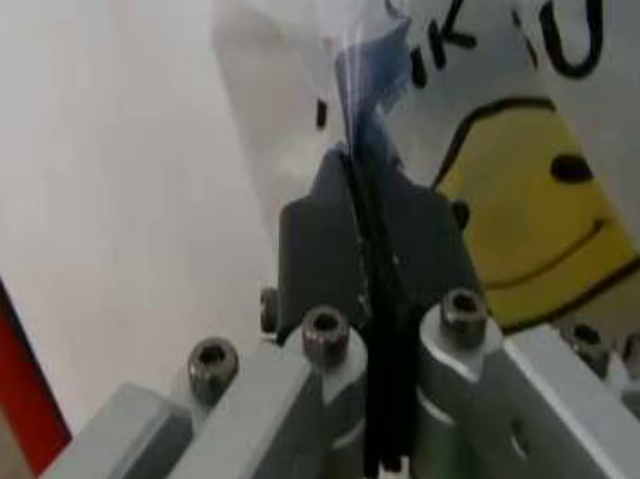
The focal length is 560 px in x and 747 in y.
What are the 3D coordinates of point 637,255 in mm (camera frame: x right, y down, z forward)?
(151, 5, 273)

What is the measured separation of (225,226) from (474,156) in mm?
249

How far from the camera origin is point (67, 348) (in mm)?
762

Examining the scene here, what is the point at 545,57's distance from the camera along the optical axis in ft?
0.83

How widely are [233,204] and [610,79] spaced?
29.6 centimetres

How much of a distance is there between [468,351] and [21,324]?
921 mm

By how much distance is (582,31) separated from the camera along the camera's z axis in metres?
0.24

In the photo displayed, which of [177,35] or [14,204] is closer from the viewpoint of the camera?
[177,35]

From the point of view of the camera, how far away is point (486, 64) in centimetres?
27.3

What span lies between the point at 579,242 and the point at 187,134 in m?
0.31

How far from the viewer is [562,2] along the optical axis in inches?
9.44

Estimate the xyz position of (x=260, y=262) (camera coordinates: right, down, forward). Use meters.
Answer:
(-0.051, 0.014, 0.468)

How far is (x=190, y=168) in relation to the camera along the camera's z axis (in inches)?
18.64

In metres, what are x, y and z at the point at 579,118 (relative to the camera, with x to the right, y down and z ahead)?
(0.117, -0.042, 0.255)

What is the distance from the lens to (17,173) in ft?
2.14

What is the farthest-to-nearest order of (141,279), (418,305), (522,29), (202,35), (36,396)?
(36,396)
(141,279)
(202,35)
(522,29)
(418,305)

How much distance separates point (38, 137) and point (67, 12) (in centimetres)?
15.5

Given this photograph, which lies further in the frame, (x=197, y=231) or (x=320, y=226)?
(x=197, y=231)

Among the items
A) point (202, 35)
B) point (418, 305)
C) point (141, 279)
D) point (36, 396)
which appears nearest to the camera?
point (418, 305)

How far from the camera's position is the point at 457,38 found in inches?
10.90

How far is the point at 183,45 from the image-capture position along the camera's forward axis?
42.2cm

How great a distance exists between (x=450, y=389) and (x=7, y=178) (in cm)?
71.6

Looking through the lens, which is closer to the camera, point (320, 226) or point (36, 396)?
point (320, 226)
